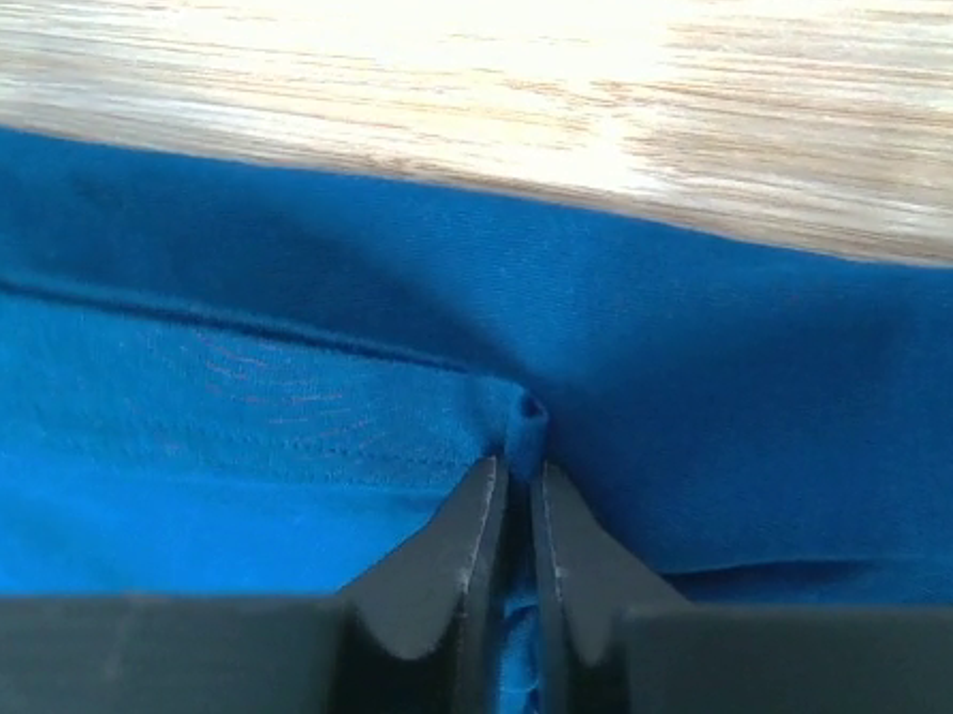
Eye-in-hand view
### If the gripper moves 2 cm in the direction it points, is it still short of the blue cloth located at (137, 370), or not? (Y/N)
Y

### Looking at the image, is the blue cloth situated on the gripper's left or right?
Should be left.

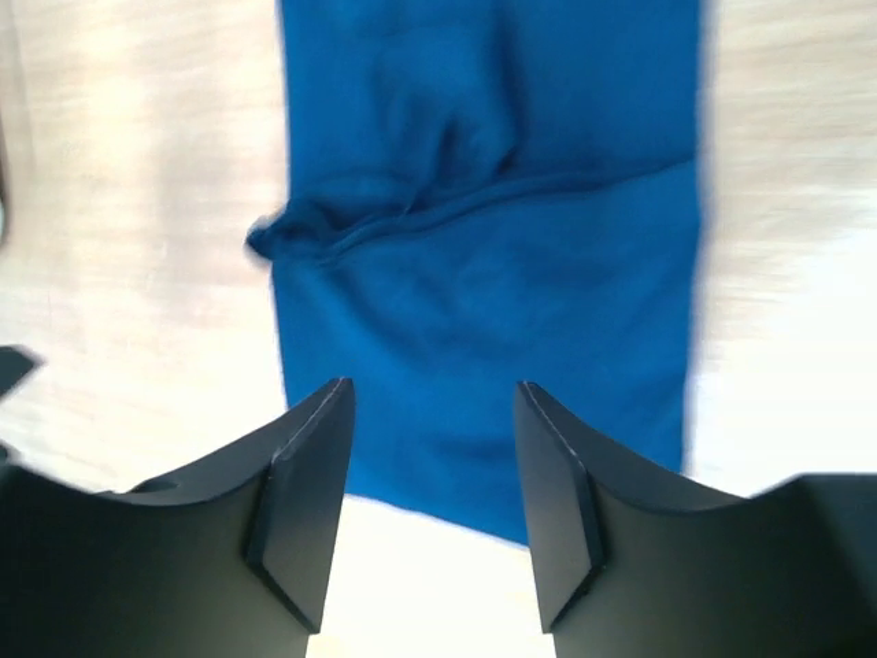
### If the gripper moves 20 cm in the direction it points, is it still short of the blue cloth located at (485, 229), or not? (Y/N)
N

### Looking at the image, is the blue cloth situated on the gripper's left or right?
Should be right.

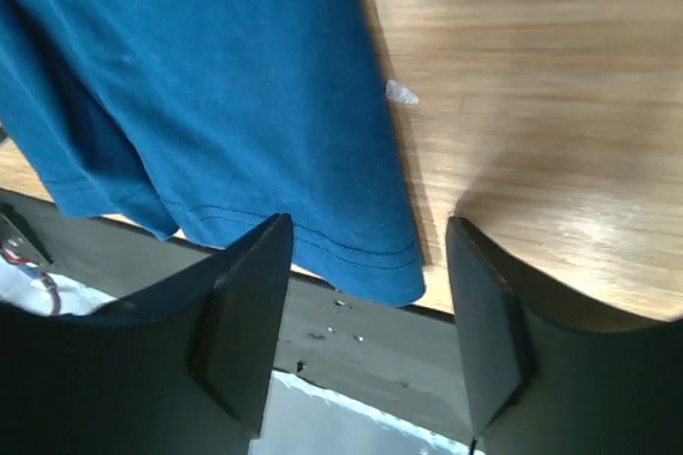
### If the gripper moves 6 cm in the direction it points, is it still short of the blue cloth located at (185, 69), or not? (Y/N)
N

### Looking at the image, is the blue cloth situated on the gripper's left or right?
Should be left.

